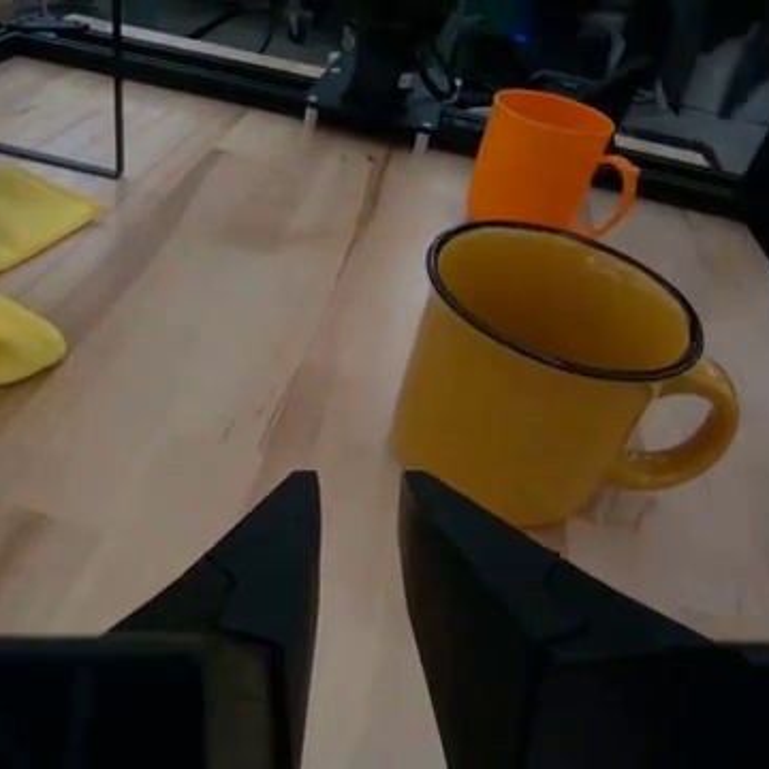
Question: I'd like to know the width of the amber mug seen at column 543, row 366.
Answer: I'd say 13.9cm.

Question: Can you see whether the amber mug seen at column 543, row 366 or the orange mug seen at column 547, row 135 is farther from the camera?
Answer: The orange mug lies farther out.

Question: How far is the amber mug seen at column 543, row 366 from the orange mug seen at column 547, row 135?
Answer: Approximately 29.1cm.

